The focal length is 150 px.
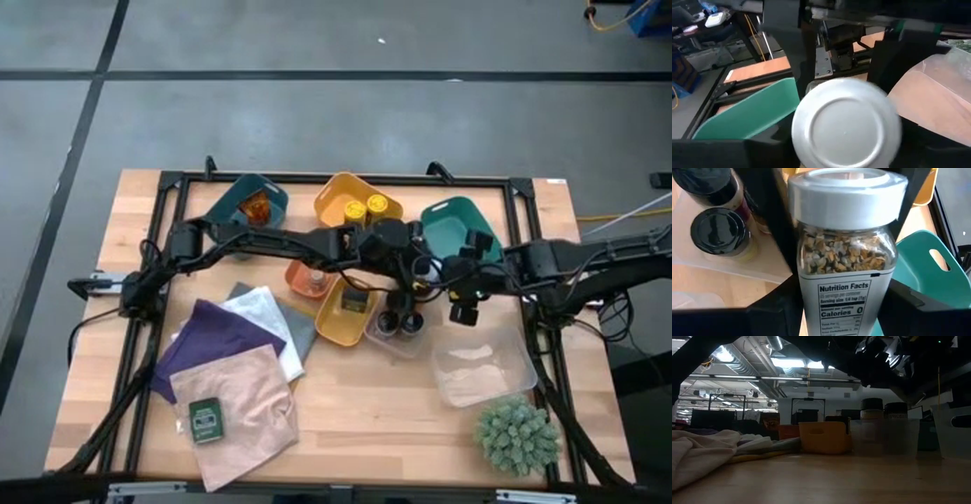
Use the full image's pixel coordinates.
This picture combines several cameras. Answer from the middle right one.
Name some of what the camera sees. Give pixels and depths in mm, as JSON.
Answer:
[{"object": "white nutrition label", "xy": [842, 303], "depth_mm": 72}, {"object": "grey lid", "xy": [847, 189], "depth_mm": 51}]

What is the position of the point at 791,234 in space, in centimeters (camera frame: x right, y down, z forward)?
(-1.4, -0.9, 7.3)

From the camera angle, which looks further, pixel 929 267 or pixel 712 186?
pixel 929 267

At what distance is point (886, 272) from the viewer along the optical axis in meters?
0.07

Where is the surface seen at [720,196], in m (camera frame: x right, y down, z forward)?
(-0.095, -0.053, 0.143)

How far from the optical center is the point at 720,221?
0.452 feet

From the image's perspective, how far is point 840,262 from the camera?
62 millimetres

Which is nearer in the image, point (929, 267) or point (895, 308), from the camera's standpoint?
point (895, 308)

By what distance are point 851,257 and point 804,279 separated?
2.3 centimetres

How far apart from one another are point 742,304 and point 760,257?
76 millimetres

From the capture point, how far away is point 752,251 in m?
0.20

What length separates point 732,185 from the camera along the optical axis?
0.15 metres

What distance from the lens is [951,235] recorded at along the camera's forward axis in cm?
33.4

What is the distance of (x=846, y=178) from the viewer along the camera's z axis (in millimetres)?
65

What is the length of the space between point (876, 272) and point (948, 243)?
0.37 m

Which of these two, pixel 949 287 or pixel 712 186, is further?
pixel 949 287

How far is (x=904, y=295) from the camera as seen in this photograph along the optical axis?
6.8 cm
